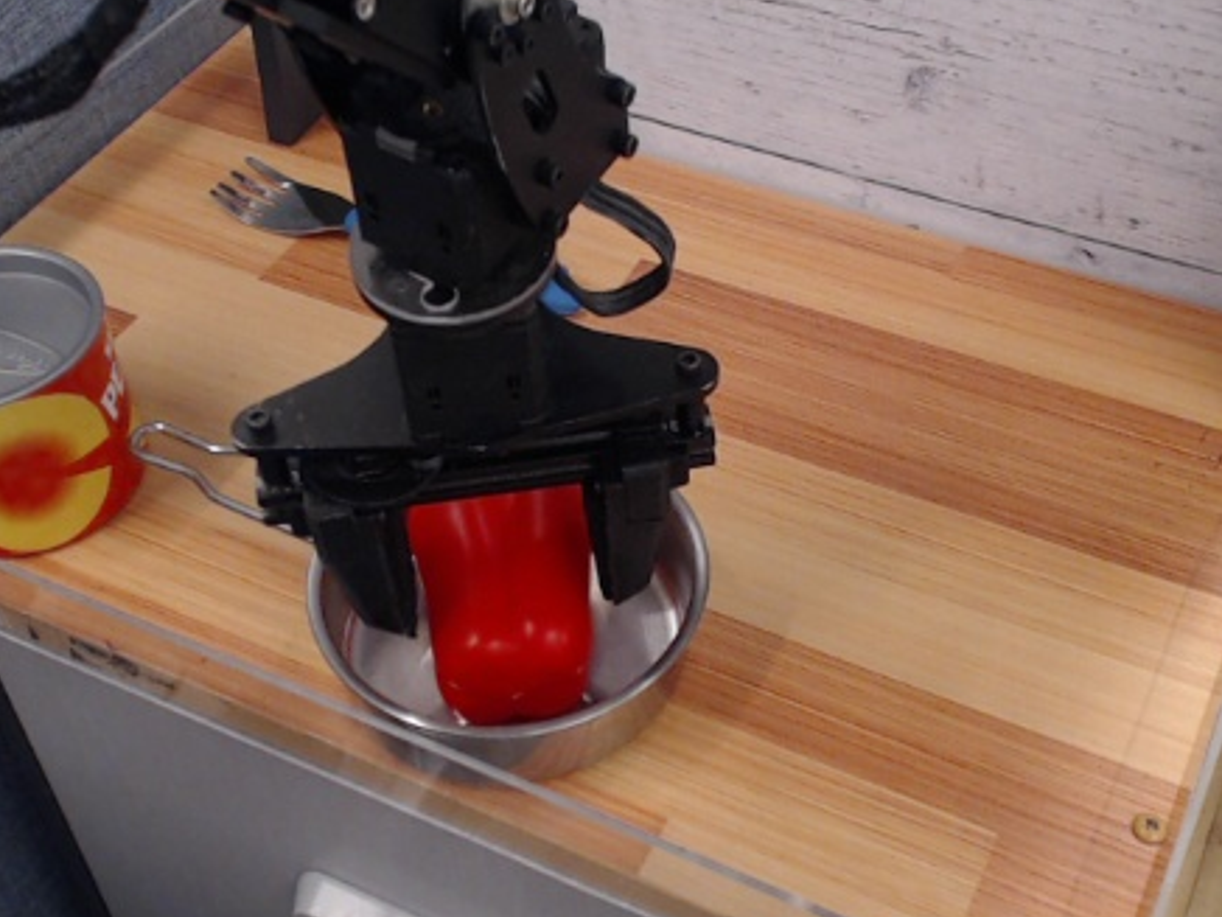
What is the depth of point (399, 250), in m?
0.319
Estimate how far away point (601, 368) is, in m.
0.365
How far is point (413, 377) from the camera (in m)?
0.337
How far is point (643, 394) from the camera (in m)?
0.360
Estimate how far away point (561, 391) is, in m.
0.361
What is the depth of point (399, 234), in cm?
31.5
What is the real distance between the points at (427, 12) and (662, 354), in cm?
12.8
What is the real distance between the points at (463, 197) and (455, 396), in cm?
5.7
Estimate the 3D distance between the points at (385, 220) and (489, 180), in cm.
2.5
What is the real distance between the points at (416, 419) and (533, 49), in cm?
9.4
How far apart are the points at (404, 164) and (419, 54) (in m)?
0.043
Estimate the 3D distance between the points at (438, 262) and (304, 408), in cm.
6.3
